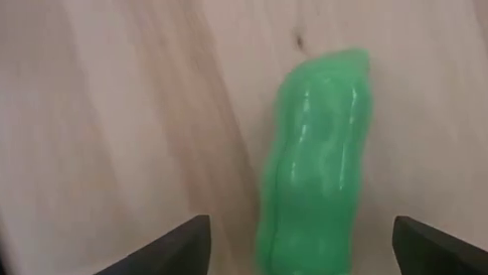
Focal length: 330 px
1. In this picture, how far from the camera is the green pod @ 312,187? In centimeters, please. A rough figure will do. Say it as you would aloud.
nine centimetres
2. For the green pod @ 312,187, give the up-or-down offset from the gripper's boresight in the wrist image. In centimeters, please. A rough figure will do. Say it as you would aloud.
up two centimetres
